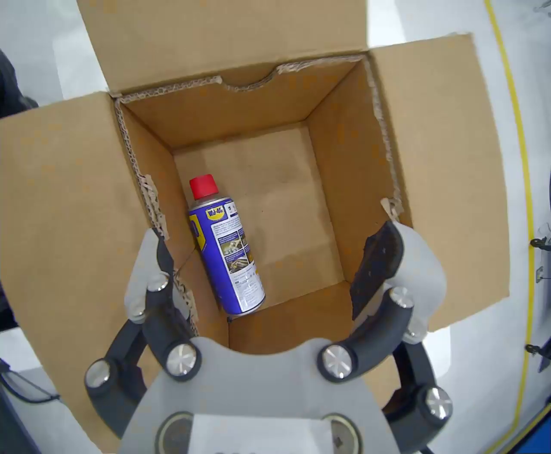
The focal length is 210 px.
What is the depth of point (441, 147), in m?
0.193
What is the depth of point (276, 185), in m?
0.334
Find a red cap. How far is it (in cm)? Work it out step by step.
Pixel: (204, 187)
Edge pixels: (191, 189), (214, 182)
Size in the image = √((214 − 191)² + (189 − 182)²) = 24 px
Actual size ≈ 3.1 cm
Depth = focal length × actual size ÷ size in the image = 210 × 3.1 ÷ 24 = 27.1 cm
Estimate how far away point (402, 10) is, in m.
0.342
